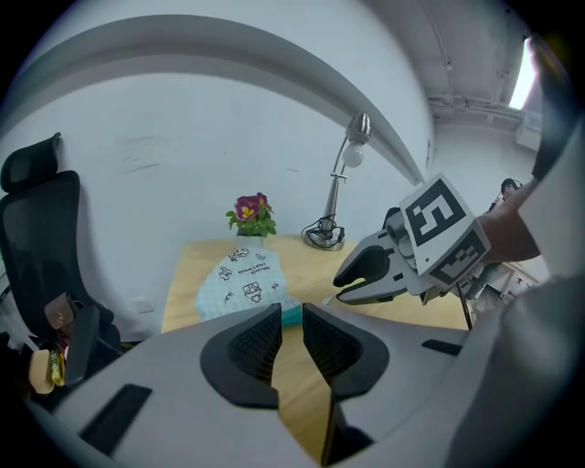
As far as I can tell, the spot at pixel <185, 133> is 35 cm from the camera.
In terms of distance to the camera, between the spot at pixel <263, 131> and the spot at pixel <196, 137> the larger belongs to the spot at pixel <263, 131>.
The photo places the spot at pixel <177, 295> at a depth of 18 cm.
